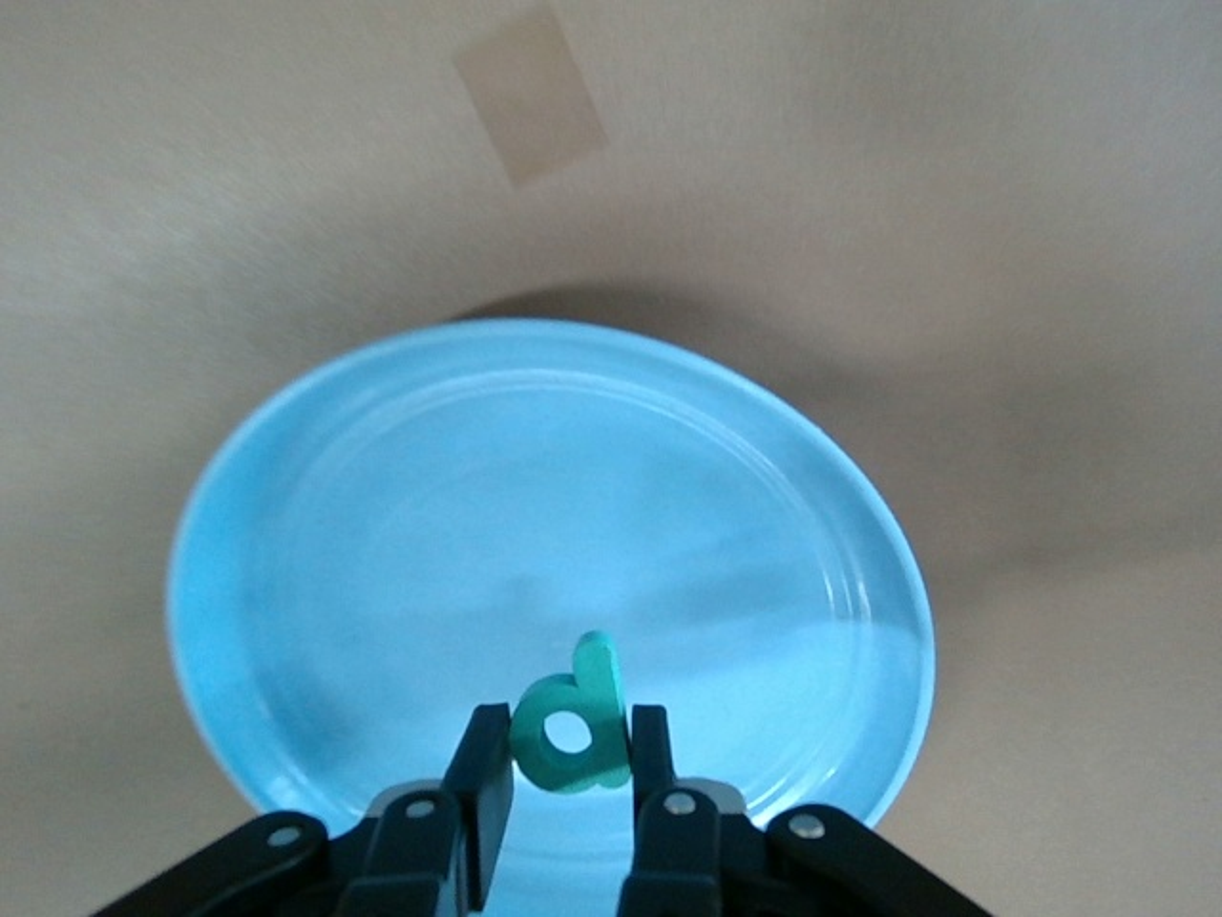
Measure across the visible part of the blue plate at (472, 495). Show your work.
Physical size: about 18.0 cm
Opposite edges: (171, 580), (916, 567)
Apparent size = sqrt((916 - 171)^2 + (580 - 567)^2) = 745 px
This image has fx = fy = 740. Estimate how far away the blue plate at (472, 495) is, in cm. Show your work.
Depth = focal length * physical size / apparent size = 740 * 18.0 / 745 = 17.9 cm
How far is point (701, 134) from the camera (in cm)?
15.8
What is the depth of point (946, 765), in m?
0.22
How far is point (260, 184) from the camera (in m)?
0.17
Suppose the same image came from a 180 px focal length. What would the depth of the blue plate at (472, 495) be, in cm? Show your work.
Depth = focal length * physical size / apparent size = 180 * 18.0 / 745 = 4.3 cm
